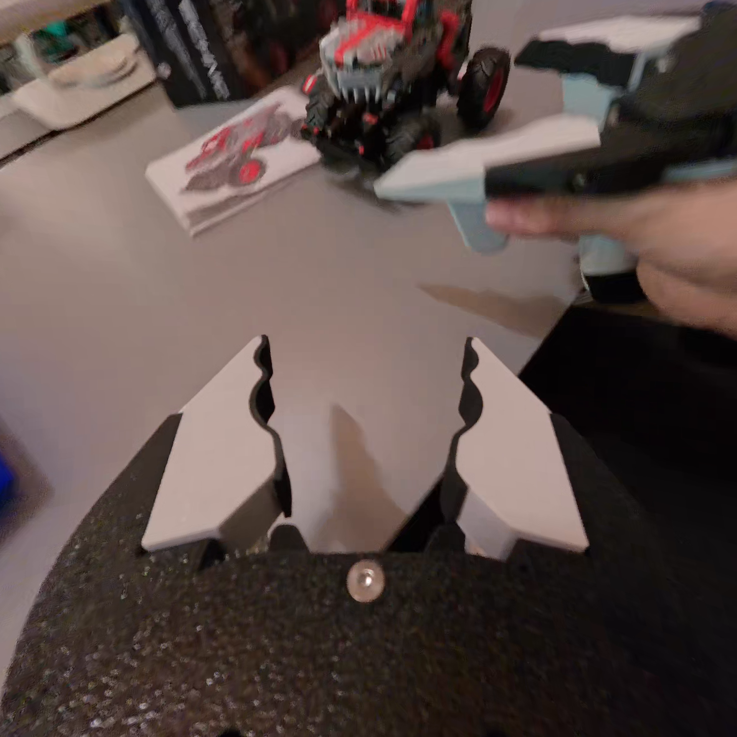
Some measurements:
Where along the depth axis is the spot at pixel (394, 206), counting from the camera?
0.276 m
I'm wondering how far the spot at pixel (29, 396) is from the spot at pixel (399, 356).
0.271 m
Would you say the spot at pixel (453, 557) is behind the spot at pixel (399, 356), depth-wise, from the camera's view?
no
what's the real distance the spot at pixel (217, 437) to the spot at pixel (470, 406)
0.076 m
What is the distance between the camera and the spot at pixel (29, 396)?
0.226 m
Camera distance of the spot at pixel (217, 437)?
0.081 m
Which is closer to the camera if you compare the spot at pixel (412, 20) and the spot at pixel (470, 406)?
the spot at pixel (470, 406)
